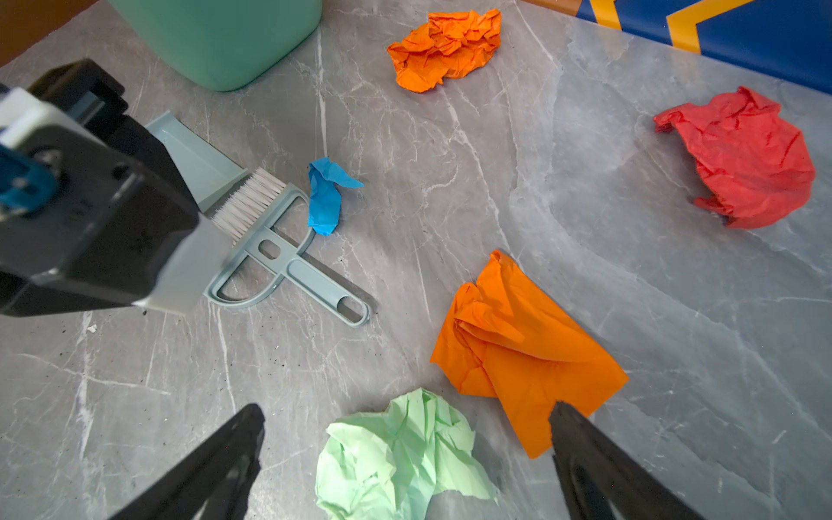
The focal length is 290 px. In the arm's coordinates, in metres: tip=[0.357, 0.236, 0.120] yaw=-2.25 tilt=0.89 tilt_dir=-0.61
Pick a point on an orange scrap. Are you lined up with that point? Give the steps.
Orange scrap: at (452, 46)
Spot straight below the gripper: (415, 406)
Gap right in the picture ≈ 0.044 m
Gap up in the picture ≈ 0.302 m
Picture right, in the arm's axes = (cos(yaw), sin(yaw)) = (cos(-2.25), sin(-2.25)) = (-0.628, -0.778)
Picture up, in the arm's axes = (-sin(yaw), cos(yaw)) = (0.778, -0.628)
Move = gap right * picture right + gap up * picture up = 0.044 * (-0.628, -0.778) + 0.302 * (0.778, -0.628) = (0.207, -0.224) m
New position = tip + move = (0.357, 0.236) + (0.207, -0.224) = (0.564, 0.012) m
Distance to move = sqrt(0.207^2 + (-0.224)^2) = 0.305 m
Lined up (within 0.02 m)? 0.305 >= 0.02, so no
